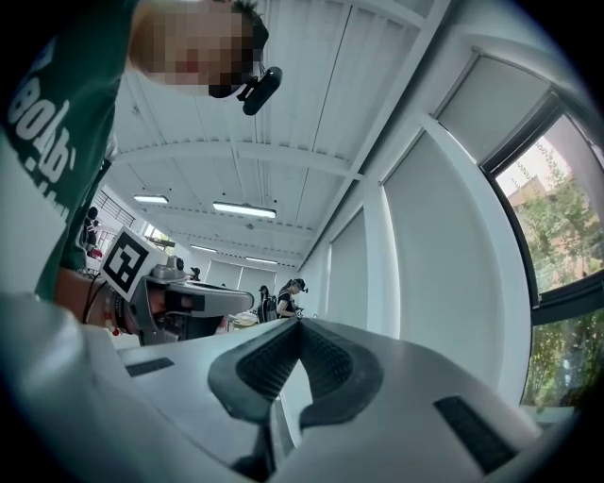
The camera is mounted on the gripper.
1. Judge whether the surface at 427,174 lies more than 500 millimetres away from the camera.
yes
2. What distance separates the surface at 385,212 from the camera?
~127.6 centimetres
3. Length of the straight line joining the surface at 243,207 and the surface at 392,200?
~205.3 centimetres
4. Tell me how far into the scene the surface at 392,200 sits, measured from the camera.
~124.7 centimetres
